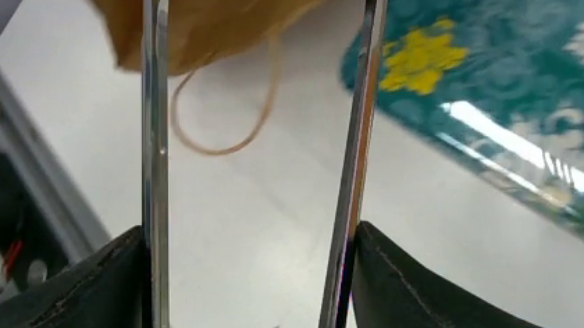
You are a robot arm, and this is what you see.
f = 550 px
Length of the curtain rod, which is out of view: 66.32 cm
How much more forward travel do the fingers need to be level with the point at column 477, row 7? Tell me briefly.
Roughly 246 mm ahead of the tips.
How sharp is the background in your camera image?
Blurry and out of focus.
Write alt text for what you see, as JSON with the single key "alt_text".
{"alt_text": "Two shiny metal gripper fingers above a pale surface, with a brown item with a loop and a teal patterned item behind them."}
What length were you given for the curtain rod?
The curtain rod's length was given as 66.32 cm.
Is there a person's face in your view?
No, there is no face in view.
